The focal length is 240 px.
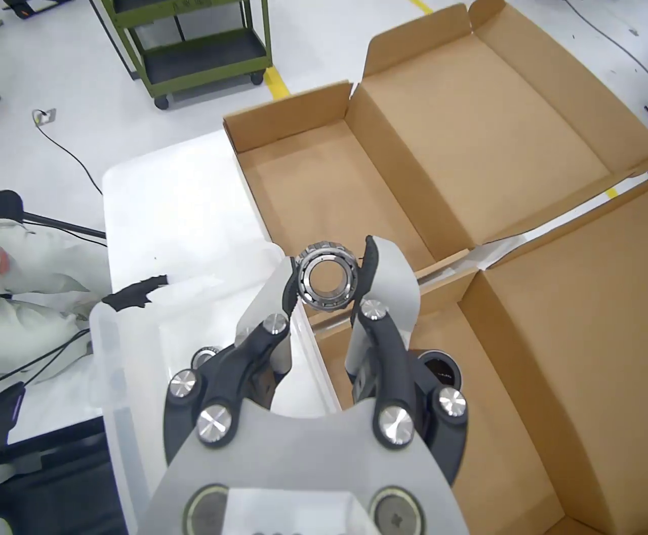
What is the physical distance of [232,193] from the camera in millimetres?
381

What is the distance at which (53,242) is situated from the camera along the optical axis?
0.499m

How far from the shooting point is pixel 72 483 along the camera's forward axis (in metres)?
0.439

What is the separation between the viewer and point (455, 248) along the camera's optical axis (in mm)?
300

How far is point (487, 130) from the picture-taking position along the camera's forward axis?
0.309 metres

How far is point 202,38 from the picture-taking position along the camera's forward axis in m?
1.278

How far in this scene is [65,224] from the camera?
0.778 metres

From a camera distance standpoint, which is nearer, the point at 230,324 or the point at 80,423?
the point at 230,324

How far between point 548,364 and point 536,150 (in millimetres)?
258

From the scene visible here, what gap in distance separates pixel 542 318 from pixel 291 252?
0.296m

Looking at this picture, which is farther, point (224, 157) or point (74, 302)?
point (74, 302)

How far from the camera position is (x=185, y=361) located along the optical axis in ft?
0.971

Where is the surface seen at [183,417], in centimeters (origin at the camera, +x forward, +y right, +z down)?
(6.3, -3.6, 4.4)

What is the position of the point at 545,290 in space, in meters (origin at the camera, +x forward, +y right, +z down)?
(0.232, 0.235, 0.035)

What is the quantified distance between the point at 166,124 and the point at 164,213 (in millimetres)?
1193

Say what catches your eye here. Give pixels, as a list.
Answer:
- ribbed steel bearing ring (324, 252)

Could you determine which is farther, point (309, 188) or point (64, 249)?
point (64, 249)

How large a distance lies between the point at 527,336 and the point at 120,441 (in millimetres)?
392
